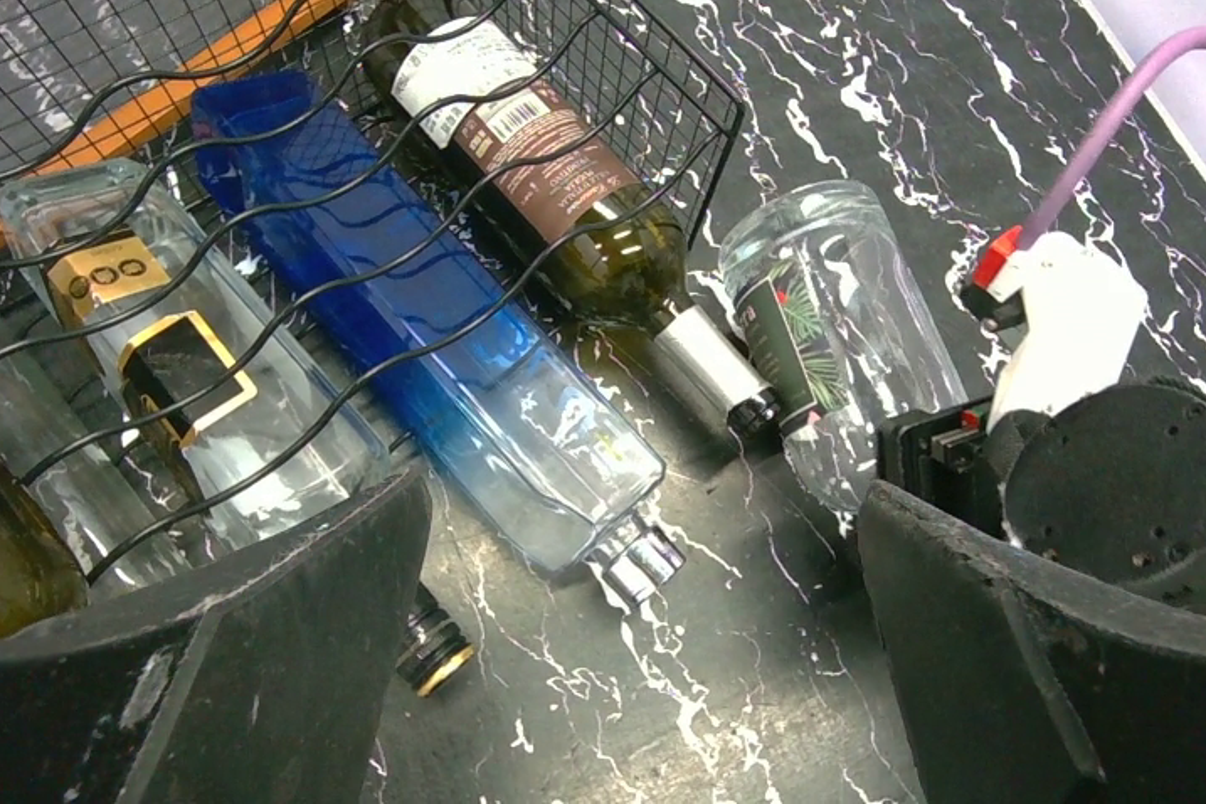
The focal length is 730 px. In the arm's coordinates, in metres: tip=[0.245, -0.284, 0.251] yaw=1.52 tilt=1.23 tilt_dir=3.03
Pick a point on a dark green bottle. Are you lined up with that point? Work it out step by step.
Dark green bottle: pixel (15, 577)
Going straight down, the gripper lands at: (555, 599)
Offset right in the picture: about -0.156 m
Offset up in the picture: about -0.012 m (as if seen from straight overhead; perspective puts the point's pixel above the landing spot)
Picture right, in the arm's axes = (cos(yaw), sin(yaw)) = (cos(1.52), sin(1.52)) = (0.051, 0.999)
Picture up, in the arm's axes = (-sin(yaw), cos(yaw)) = (-0.999, 0.051)
Move = offset right * picture right + offset up * picture up = -0.156 * (0.051, 0.999) + (-0.012) * (-0.999, 0.051) = (0.004, -0.156) m
Goal = tip + move = (0.245, -0.284) + (0.004, -0.156) = (0.249, -0.440) m
Distance to move = sqrt(0.004^2 + (-0.156)^2) = 0.156 m
Lined up (within 0.02 m)? 0.156 >= 0.02, so no
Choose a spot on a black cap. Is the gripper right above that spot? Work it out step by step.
Black cap: pixel (438, 651)
Going straight down, the gripper lands at: (555, 599)
Offset right in the picture: about -0.050 m
Offset up in the picture: about -0.028 m
Picture right, in the arm's axes = (cos(yaw), sin(yaw)) = (cos(1.52), sin(1.52)) = (0.051, 0.999)
Picture up, in the arm's axes = (-sin(yaw), cos(yaw)) = (-0.999, 0.051)
Move = offset right * picture right + offset up * picture up = -0.050 * (0.051, 0.999) + (-0.028) * (-0.999, 0.051) = (0.025, -0.051) m
Goal = tip + move = (0.245, -0.284) + (0.025, -0.051) = (0.270, -0.335) m
Distance to move = sqrt(0.025^2 + (-0.051)^2) = 0.057 m
Lined up (within 0.02 m)? 0.057 >= 0.02, so no
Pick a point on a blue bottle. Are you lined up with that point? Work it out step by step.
Blue bottle: pixel (517, 426)
Going straight down, the gripper lands at: (555, 599)
Offset right in the picture: about -0.024 m
Offset up in the picture: about 0.064 m
Picture right, in the arm's axes = (cos(yaw), sin(yaw)) = (cos(1.52), sin(1.52)) = (0.051, 0.999)
Picture up, in the arm's axes = (-sin(yaw), cos(yaw)) = (-0.999, 0.051)
Move = offset right * picture right + offset up * picture up = -0.024 * (0.051, 0.999) + 0.064 * (-0.999, 0.051) = (-0.065, -0.021) m
Goal = tip + move = (0.245, -0.284) + (-0.065, -0.021) = (0.180, -0.305) m
Distance to move = sqrt((-0.065)^2 + (-0.021)^2) = 0.068 m
Lined up (within 0.02 m)? 0.068 >= 0.02, so no
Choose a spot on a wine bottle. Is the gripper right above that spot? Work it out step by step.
Wine bottle: pixel (616, 273)
Going straight down, the gripper lands at: (555, 599)
Offset right in the picture: about 0.018 m
Offset up in the picture: about 0.149 m
Picture right, in the arm's axes = (cos(yaw), sin(yaw)) = (cos(1.52), sin(1.52)) = (0.051, 0.999)
Picture up, in the arm's axes = (-sin(yaw), cos(yaw)) = (-0.999, 0.051)
Move = offset right * picture right + offset up * picture up = 0.018 * (0.051, 0.999) + 0.149 * (-0.999, 0.051) = (-0.148, 0.026) m
Goal = tip + move = (0.245, -0.284) + (-0.148, 0.026) = (0.097, -0.258) m
Distance to move = sqrt((-0.148)^2 + 0.026^2) = 0.150 m
Lined up (within 0.02 m)? 0.150 >= 0.02, so no
